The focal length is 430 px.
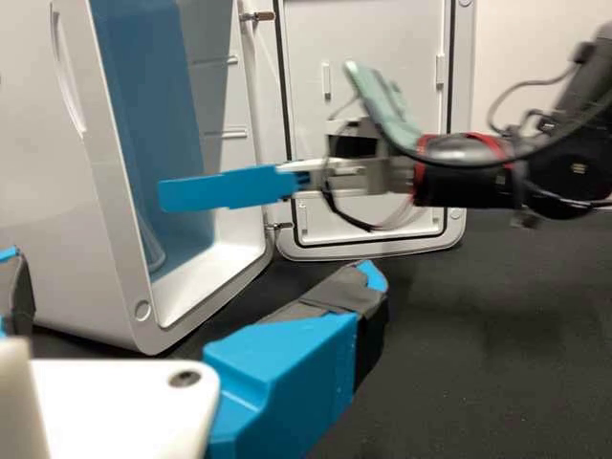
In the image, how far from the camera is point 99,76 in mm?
329

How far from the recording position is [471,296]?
0.477 m

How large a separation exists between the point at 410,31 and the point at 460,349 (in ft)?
1.222

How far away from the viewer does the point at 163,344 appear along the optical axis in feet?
1.349

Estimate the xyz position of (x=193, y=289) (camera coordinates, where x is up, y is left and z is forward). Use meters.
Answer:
(-0.067, 0.126, 0.490)

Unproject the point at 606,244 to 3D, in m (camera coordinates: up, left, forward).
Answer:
(-0.018, -0.400, 0.574)

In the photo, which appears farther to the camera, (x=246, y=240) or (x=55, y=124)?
(x=246, y=240)

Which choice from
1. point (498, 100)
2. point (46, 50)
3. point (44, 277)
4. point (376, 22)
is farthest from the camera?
point (498, 100)

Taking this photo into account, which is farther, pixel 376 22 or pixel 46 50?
pixel 376 22

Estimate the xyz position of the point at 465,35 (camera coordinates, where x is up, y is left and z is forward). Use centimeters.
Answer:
(23.4, -19.4, 52.1)

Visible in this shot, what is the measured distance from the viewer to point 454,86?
1.768ft

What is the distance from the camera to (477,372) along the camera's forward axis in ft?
1.180

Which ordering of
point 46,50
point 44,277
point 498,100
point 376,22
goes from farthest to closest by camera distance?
point 498,100
point 376,22
point 44,277
point 46,50

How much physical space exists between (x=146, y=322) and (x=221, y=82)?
30.1cm

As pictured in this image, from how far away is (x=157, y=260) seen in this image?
1.765ft

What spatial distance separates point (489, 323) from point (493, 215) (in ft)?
1.124

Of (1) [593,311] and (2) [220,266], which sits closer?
(1) [593,311]

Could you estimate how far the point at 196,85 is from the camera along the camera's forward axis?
0.539 m

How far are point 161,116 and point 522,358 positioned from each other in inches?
19.43

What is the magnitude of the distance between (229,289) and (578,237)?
1.584ft

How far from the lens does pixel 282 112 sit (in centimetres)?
53.8

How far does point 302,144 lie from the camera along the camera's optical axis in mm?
554

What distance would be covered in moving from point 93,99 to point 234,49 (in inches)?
9.00
